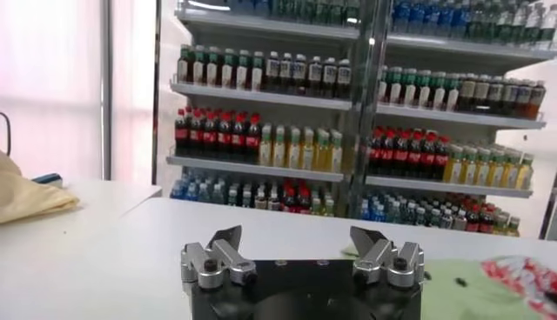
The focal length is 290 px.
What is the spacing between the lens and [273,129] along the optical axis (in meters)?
1.502

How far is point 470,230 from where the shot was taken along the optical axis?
1.490m

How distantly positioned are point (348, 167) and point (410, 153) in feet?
1.133

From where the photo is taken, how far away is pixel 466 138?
1771mm

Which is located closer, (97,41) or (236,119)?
(236,119)

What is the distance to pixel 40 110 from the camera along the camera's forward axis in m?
1.887

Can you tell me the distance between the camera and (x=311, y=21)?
1.436 m

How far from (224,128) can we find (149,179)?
3.539ft

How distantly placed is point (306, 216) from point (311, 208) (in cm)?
88.4

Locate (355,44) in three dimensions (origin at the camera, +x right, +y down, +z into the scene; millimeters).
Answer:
(386, -595, 1454)

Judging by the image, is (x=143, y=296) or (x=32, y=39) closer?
(x=143, y=296)

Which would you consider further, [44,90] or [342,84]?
[44,90]

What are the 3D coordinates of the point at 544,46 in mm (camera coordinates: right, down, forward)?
(1327, -575, 1424)

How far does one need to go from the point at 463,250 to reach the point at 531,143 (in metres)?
1.438

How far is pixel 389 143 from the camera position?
1.454 meters

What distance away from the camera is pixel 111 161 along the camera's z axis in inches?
82.89

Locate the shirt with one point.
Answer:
[487,287]

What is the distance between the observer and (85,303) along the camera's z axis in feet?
1.052
